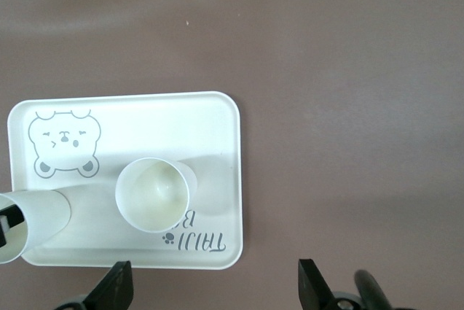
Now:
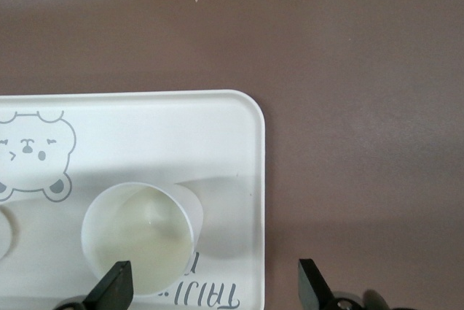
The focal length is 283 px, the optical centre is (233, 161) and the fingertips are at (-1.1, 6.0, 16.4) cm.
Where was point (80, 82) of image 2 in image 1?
[102, 87]
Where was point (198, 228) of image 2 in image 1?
[193, 193]
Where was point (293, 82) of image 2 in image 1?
[260, 83]
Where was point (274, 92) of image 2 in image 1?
[247, 91]
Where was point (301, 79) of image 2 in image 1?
[265, 81]
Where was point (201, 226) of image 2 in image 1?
[195, 191]
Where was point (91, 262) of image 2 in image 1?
[124, 213]
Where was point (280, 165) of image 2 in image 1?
[252, 145]
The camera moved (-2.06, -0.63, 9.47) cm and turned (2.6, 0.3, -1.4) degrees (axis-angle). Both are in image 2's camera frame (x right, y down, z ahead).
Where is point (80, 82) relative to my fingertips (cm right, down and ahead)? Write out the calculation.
In image 1: (102, 87)
Lens distortion: small
With the camera's turn undone = (102, 87) rotated by (-2.6, -0.3, 1.4) degrees = (103, 97)
Shift in x = 103 - 80 = 23 px
Pixels from centre = 103 - 233 = -130 px
Depth = (focal length * move right - pixels from centre * move ahead) / shift = (283 * (-2.06) - (-130) * 9.47) / 23 = (-582.98 - (-1231.1)) / 23 = 648.12 / 23 = 28.2 cm
Right of the camera: about -15.5 cm
Down from the camera: about -8.0 cm
From the fingertips = (right, down, depth) - fingertips = (-15.5, -8.0, 28.2) - (-1.1, 6.0, 16.4) = (-14.4, -14.0, 11.8) cm
Between the fingers? no
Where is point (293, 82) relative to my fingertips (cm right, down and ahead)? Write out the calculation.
In image 1: (260, 83)
Lens distortion: small
With the camera's turn undone = (260, 83) rotated by (-2.6, -0.3, 1.4) degrees = (260, 97)
Shift in x = 260 - 293 = -33 px
Pixels from centre = 260 - 233 = 27 px
Depth = (focal length * move right - pixels from centre * move ahead) / shift = (283 * (-2.06) - 27 * 9.47) / (-33) = (-582.98 - 255.69) / (-33) = -838.67 / (-33) = 25.4 cm
Right of the camera = (x - centre x) * depth / focal length = (293 - 233) * 25.4 / 283 = 5.4 cm
Down from the camera = (y - centre y) * depth / focal length = (82 - 161) * 25.4 / 283 = -7.1 cm
From the fingertips = (right, down, depth) - fingertips = (5.4, -7.1, 25.4) - (-1.1, 6.0, 16.4) = (6.5, -13.1, 9.0) cm
Between the fingers? no
